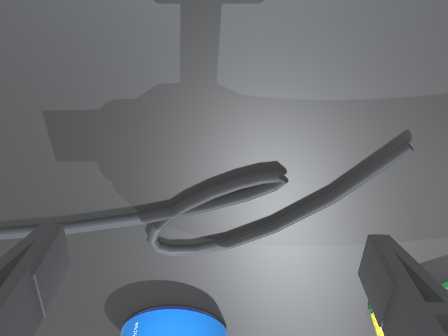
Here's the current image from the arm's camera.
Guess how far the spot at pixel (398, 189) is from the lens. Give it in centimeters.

22.4 centimeters

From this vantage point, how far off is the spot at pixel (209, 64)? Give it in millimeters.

173 millimeters

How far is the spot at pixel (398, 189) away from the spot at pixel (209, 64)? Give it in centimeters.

12.9 centimeters

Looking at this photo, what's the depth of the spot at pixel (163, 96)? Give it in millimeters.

183 millimeters

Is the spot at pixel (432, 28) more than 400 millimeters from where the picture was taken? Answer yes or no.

No

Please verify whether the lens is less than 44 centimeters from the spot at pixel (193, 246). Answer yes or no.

Yes

